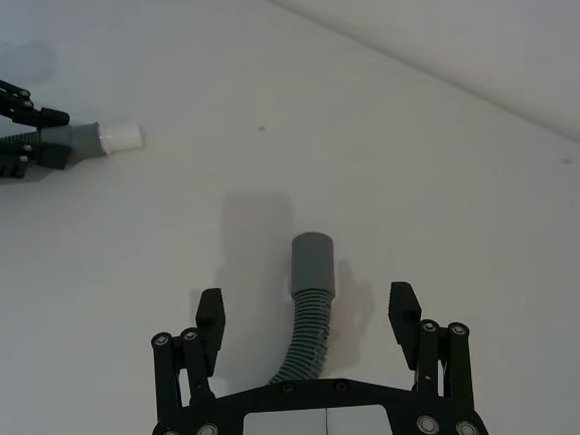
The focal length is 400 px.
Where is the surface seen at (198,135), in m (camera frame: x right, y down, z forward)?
(-0.071, -0.064, 0.307)

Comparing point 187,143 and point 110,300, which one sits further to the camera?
point 187,143

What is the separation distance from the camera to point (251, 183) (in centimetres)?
28.5

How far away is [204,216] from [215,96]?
0.390 feet

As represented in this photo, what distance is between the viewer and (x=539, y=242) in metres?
0.278

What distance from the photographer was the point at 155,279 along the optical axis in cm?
24.4

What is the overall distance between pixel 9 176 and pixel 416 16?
1.187ft

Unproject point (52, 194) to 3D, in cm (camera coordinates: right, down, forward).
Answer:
(-16.4, -1.6, 27.2)

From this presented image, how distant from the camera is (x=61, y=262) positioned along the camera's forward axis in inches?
9.67

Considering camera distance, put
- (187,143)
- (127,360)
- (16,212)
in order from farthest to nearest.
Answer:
1. (187,143)
2. (16,212)
3. (127,360)

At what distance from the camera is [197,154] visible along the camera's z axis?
11.72 inches

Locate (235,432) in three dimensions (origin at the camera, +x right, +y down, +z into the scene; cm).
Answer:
(-1.4, 5.5, 10.0)

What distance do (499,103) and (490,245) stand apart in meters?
0.170

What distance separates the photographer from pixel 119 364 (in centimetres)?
21.7

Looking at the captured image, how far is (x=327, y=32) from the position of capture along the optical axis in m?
0.385

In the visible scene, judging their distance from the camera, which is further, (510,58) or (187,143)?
(510,58)

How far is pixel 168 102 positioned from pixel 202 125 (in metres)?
0.039

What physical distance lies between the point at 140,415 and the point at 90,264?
97 millimetres

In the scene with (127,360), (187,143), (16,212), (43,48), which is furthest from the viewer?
(43,48)

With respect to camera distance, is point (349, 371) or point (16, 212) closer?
point (349, 371)

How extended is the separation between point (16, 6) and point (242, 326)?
14.80 inches

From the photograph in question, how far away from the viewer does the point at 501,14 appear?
332 millimetres

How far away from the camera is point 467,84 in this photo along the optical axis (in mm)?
379
